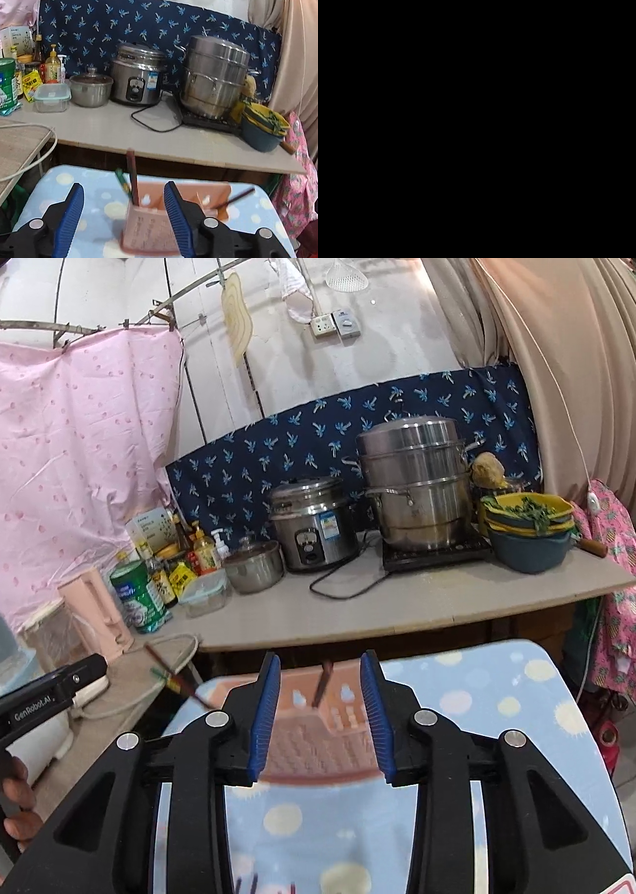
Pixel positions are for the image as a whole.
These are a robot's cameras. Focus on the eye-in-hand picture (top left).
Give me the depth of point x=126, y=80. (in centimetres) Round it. 78 cm
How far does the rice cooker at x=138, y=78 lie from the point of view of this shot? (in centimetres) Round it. 77 cm
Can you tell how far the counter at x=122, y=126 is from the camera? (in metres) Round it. 0.68 m
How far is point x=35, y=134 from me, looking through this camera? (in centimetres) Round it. 47 cm
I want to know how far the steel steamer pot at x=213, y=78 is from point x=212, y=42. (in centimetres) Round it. 14 cm
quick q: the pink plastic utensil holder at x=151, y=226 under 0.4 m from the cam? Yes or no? Yes
